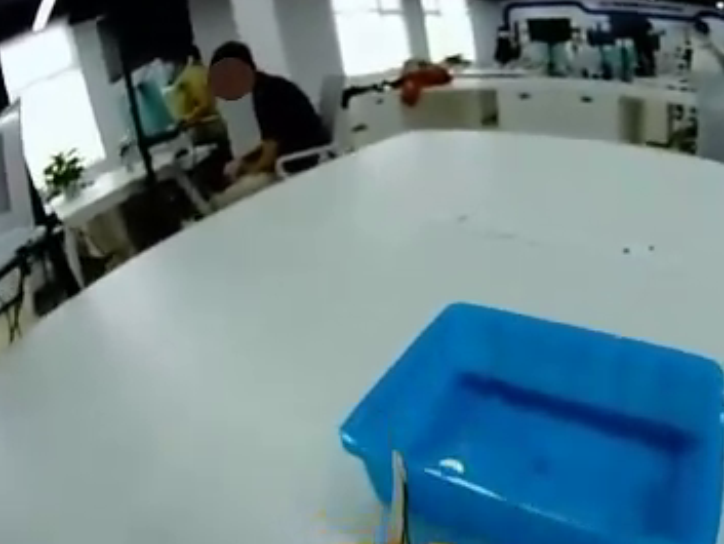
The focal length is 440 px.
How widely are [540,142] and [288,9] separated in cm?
364.7

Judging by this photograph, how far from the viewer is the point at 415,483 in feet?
0.557

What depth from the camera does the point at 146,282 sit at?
0.563 metres

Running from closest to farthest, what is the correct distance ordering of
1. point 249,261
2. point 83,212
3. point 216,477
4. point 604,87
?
point 216,477, point 249,261, point 83,212, point 604,87

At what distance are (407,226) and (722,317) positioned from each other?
0.366 m

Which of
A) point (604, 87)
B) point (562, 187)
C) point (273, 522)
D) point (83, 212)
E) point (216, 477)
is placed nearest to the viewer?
point (273, 522)

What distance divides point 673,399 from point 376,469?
166mm

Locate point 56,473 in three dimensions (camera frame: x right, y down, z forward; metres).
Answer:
(-0.253, 0.148, 0.258)

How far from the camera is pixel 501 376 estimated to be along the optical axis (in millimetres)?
252

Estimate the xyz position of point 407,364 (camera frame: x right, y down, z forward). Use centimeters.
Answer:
(2.4, 4.9, 22.7)

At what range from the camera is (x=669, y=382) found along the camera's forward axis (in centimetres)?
18.5

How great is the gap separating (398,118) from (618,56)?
3177 mm

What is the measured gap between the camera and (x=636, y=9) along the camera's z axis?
3819mm

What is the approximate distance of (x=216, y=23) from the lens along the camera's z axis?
13.405 ft

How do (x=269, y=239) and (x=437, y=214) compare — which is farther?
(x=269, y=239)

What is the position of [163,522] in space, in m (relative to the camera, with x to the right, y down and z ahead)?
(-0.125, 0.145, 0.210)

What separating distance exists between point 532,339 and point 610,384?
0.174 feet

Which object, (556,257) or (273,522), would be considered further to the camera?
(556,257)

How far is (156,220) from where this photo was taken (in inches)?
93.64

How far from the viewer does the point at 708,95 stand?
1018mm

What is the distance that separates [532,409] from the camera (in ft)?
0.766

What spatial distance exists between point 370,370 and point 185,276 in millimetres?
345

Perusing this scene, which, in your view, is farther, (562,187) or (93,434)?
(562,187)
